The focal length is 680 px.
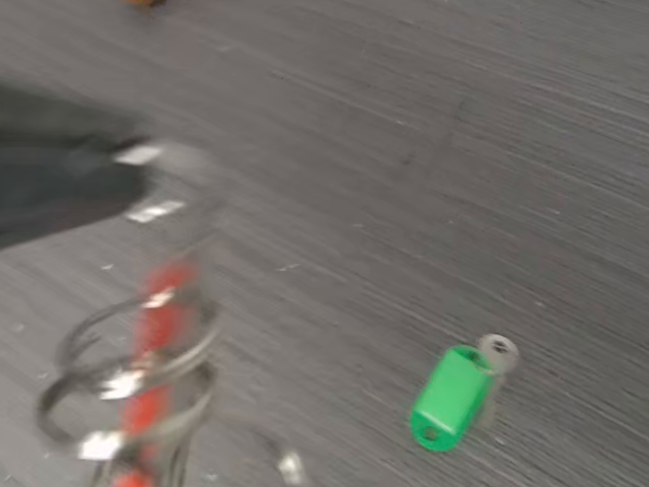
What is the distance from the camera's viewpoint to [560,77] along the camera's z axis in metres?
0.408

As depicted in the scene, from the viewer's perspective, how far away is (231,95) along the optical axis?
40.3 centimetres

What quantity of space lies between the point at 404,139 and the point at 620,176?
10.4cm

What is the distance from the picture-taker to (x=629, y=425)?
1.119 ft

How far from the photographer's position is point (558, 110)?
0.401 meters

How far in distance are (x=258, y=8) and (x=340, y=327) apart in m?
0.199

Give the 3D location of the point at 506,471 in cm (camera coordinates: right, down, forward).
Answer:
(7.4, 9.2, 33.2)

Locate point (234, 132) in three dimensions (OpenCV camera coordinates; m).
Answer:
(-0.055, -0.060, 0.394)

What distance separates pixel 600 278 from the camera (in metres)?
0.365

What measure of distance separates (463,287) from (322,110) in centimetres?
12.0

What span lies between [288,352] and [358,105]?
141 mm

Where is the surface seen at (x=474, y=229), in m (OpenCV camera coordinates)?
(0.070, -0.007, 0.373)

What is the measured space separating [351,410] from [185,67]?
21.3 centimetres

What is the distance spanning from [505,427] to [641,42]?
0.216 metres

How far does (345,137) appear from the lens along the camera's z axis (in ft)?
1.289

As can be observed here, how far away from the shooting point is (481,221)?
0.376m

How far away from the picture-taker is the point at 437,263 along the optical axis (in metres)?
0.366

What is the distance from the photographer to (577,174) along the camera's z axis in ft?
1.267
